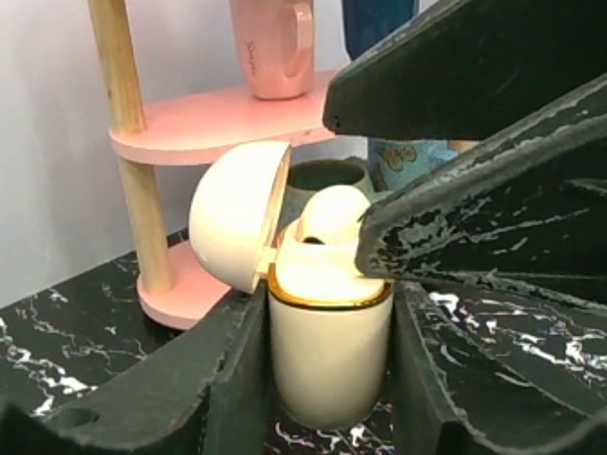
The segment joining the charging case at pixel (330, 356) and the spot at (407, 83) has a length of 0.06m.
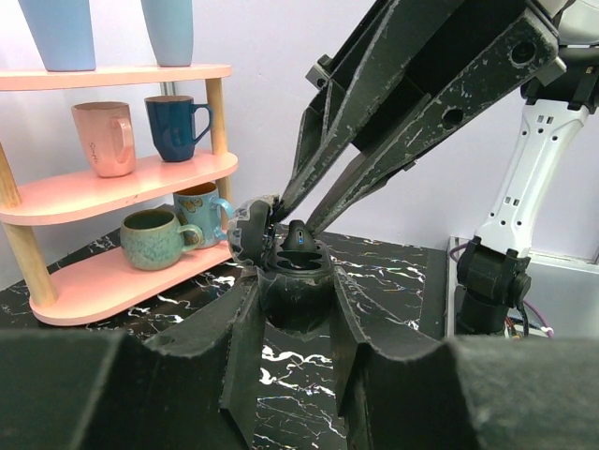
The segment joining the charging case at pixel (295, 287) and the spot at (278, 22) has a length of 0.80m.
